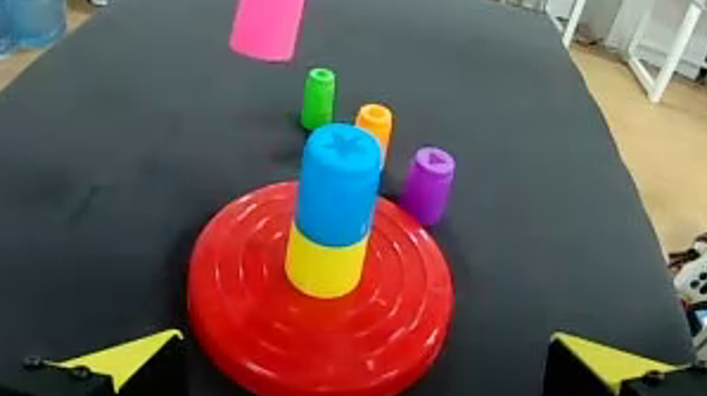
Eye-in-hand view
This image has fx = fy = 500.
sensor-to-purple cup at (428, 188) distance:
36.9 cm
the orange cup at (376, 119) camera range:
39.9 cm
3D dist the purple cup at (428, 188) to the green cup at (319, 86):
14.1 cm
